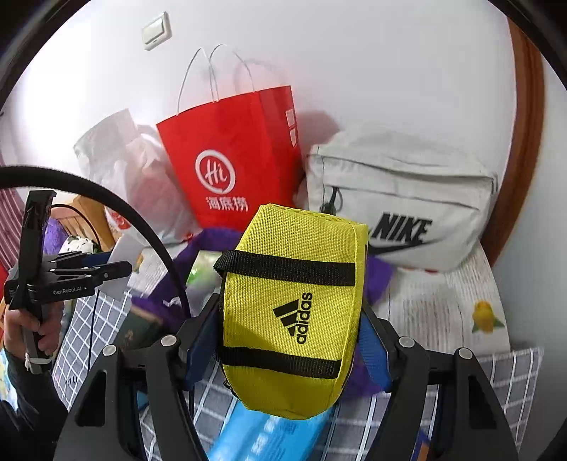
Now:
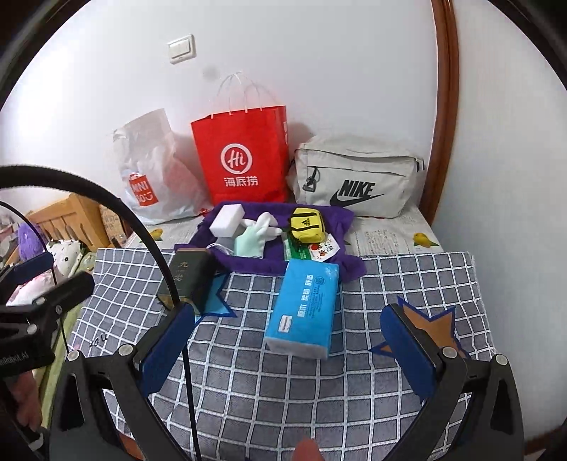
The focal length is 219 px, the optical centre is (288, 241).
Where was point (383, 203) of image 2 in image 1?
[439, 250]
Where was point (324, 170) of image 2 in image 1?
[349, 193]
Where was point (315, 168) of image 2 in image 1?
[336, 190]
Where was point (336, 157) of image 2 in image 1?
[371, 172]
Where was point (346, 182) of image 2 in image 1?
[386, 216]
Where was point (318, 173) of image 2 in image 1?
[339, 198]
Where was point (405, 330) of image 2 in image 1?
on the gripper
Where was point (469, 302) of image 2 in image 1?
[510, 428]
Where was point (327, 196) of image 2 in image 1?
hidden
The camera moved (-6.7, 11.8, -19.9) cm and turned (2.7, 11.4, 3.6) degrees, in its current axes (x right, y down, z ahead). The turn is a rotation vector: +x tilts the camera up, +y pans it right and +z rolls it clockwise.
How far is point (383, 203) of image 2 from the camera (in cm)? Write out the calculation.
Match in image 1: (439, 250)
Lens distortion: too large to triangulate
Depth by eye ≈ 53.1 cm
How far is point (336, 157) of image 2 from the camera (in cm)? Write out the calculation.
Match in image 1: (371, 172)
Lens distortion: too large to triangulate
Depth by eye ≈ 51.1 cm
